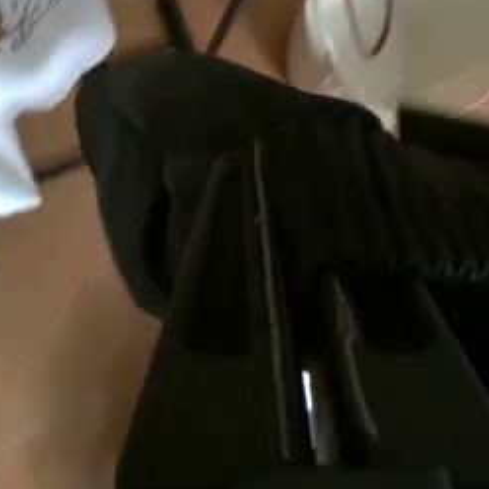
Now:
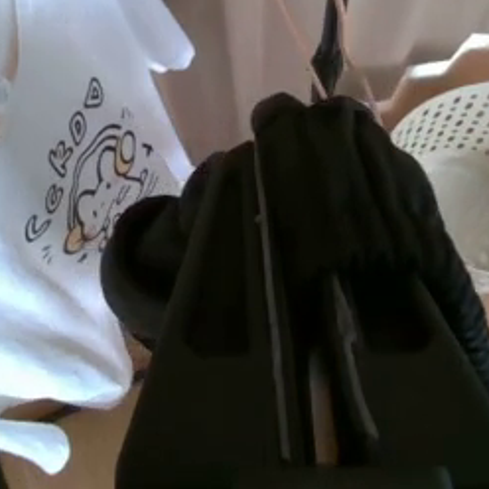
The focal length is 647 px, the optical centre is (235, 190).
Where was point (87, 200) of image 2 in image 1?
out of view
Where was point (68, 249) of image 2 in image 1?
out of view
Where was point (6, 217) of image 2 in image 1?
out of view
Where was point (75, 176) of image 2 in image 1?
out of view
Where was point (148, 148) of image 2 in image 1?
out of view
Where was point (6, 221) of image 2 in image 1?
out of view
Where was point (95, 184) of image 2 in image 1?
out of view
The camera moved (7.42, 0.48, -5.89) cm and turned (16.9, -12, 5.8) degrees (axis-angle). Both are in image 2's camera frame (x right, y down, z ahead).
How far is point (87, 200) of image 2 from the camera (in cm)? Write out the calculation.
In image 1: out of view, so can't triangulate
Depth ≈ 70.0 cm
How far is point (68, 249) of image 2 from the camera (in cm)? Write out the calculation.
In image 1: out of view, so can't triangulate
Depth ≈ 72.1 cm
